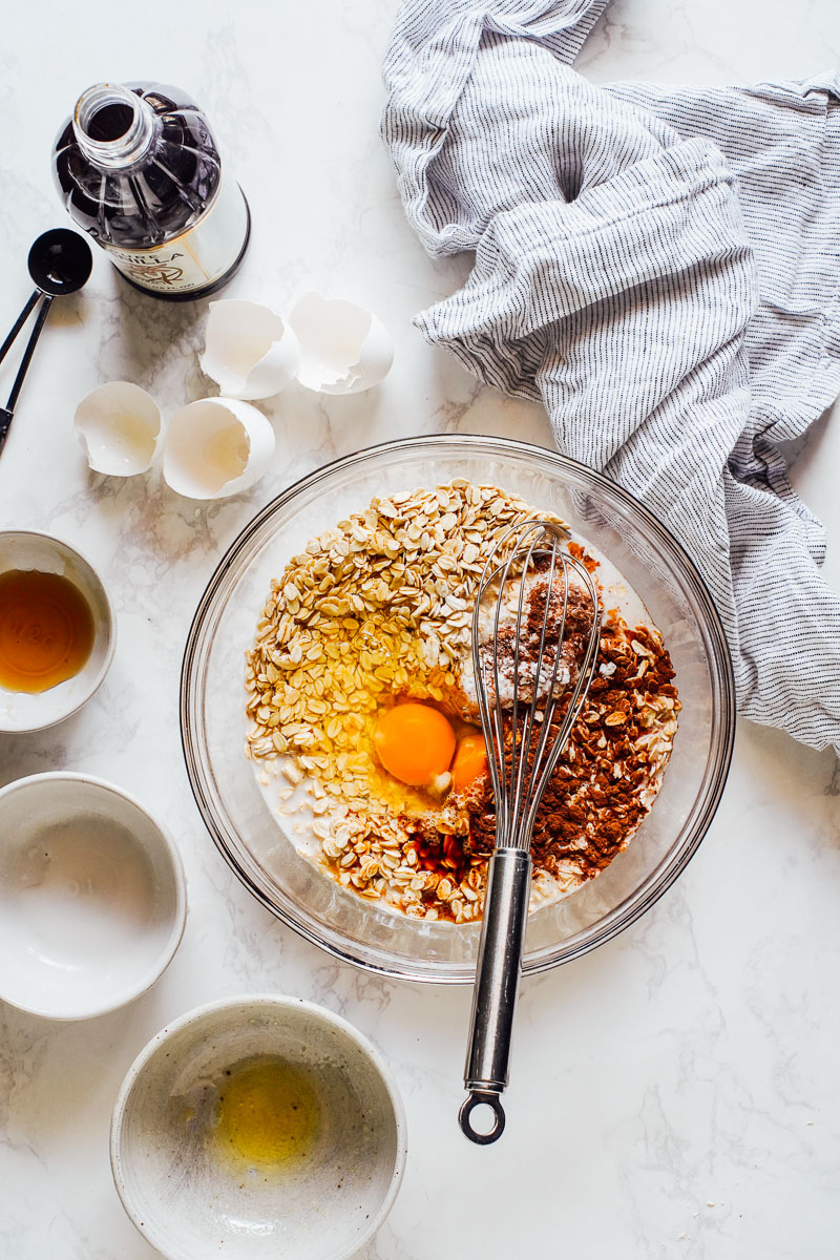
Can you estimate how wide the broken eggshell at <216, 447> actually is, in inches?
Around 1.6 inches, I'd say.
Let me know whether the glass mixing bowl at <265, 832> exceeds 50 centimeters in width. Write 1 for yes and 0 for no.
0
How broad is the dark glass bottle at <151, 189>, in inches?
Maybe 2.3 inches.
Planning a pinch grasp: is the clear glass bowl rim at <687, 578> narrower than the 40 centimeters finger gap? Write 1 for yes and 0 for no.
1
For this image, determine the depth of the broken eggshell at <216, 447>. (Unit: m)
0.545 meters.
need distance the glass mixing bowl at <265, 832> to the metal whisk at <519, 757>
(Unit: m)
Roughly 0.113 meters.
